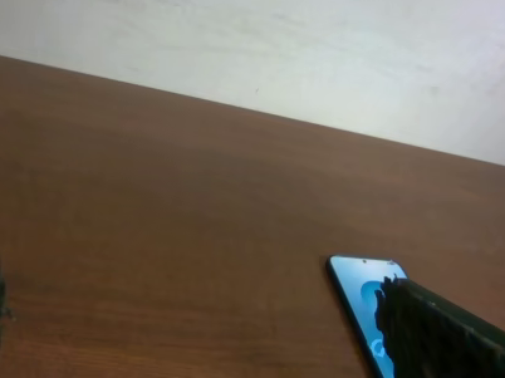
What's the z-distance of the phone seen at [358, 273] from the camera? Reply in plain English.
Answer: That's 36.0 centimeters.
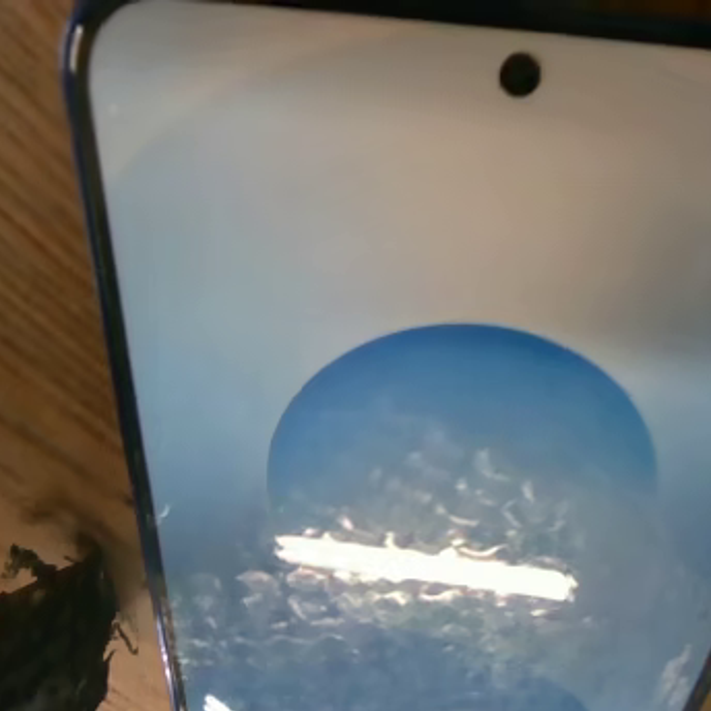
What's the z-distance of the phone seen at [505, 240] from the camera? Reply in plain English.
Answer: That's 6.6 centimeters.
